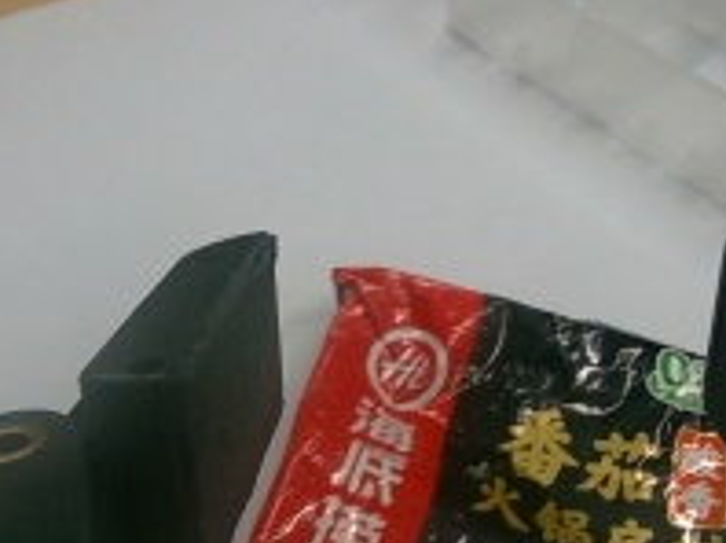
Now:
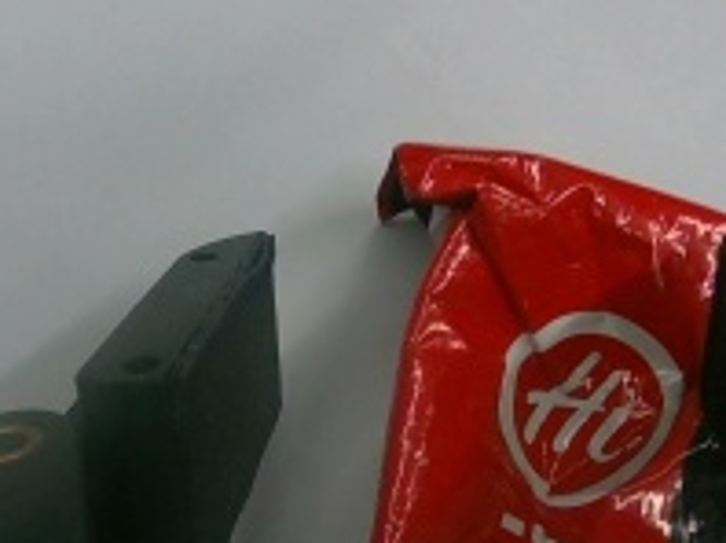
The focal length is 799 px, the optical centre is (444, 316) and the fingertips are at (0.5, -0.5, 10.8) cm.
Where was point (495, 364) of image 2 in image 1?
[365, 347]
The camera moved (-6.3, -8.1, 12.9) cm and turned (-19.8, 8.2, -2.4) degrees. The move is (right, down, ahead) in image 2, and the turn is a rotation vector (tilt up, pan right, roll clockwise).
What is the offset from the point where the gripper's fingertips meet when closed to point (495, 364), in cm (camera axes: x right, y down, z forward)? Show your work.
In image 1: (365, 347)
Lens distortion: small
Without the rotation = (365, 347) rotated by (19.8, -8.2, 2.4) degrees = (244, 53)
Disparity in y = 53 - 364 = -311 px
Pixels from centre = 53 - 316 = -263 px
Depth = (focal length · move down - pixels from centre · move ahead) / disparity = (799 · (-8.1) - (-263) · 12.9) / (-311) = (-6471.9 - (-3392.7)) / (-311) = -3079.2 / (-311) = 9.9 cm
Right of the camera = (x - centre x) · depth / focal length = (495 - 444) · 9.9 / 799 = 0.6 cm
Down from the camera = (y - centre y) · depth / focal length = (364 - 316) · 9.9 / 799 = 0.6 cm
From the fingertips = (right, down, depth) - fingertips = (0.6, 0.6, 9.9) - (0.5, -0.5, 10.8) = (0.1, 1.1, -0.9) cm
Between the fingers? yes
